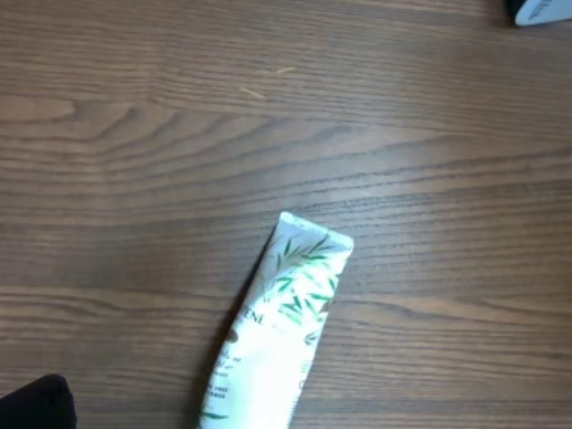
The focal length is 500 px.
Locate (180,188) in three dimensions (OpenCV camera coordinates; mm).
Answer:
(-70, -17, 340)

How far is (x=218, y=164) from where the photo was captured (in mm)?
343

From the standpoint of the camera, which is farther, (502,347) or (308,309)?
(502,347)

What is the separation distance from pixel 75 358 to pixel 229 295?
104 millimetres

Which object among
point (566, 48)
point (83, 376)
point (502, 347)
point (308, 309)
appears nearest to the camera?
point (308, 309)

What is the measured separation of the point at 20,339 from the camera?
32.5cm

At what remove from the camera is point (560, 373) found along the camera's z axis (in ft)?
1.142

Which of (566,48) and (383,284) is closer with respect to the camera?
(383,284)

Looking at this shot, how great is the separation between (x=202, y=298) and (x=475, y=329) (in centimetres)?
19.4

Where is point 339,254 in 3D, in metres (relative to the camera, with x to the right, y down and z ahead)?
(0.034, 0.025, 0.307)

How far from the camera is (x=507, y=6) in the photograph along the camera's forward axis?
36.9 cm

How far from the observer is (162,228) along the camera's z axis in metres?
0.336

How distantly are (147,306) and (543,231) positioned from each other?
289 millimetres

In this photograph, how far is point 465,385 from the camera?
34.2 centimetres

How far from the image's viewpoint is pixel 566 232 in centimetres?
35.8

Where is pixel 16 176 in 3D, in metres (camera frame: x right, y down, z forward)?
(-0.172, -0.024, 0.333)

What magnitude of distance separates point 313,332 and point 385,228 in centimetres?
9.5

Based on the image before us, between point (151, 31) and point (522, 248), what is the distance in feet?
1.001

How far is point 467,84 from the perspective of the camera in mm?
362

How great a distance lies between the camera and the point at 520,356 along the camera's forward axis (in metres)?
0.347

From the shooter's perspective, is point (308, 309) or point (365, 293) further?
point (365, 293)

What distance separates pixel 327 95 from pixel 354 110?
0.022 metres

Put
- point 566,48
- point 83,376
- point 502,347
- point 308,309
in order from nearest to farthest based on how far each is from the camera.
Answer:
point 308,309 → point 83,376 → point 502,347 → point 566,48
